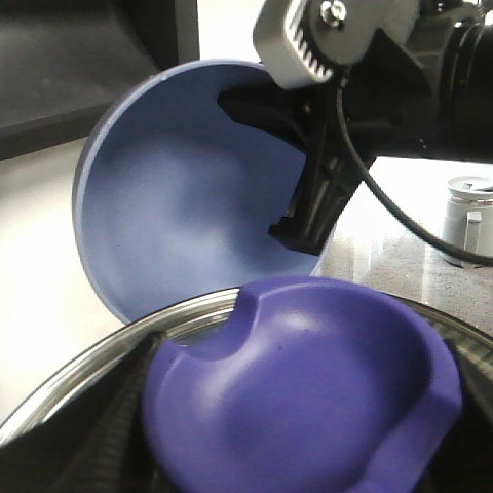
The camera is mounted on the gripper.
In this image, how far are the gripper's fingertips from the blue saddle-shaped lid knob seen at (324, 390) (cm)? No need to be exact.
~2 cm
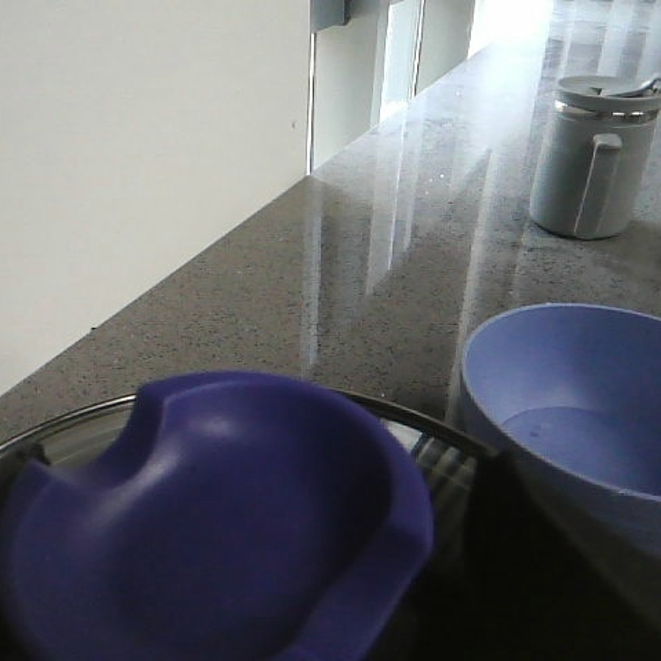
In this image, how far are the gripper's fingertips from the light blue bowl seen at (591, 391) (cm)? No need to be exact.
~34 cm
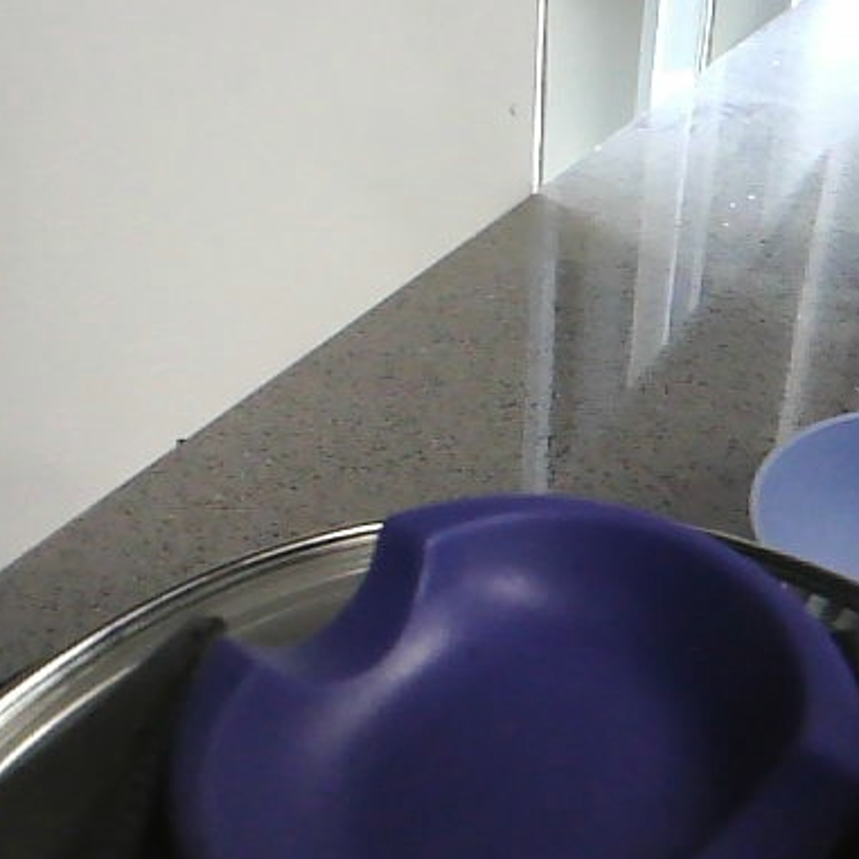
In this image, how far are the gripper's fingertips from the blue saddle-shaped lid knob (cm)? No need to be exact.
~2 cm
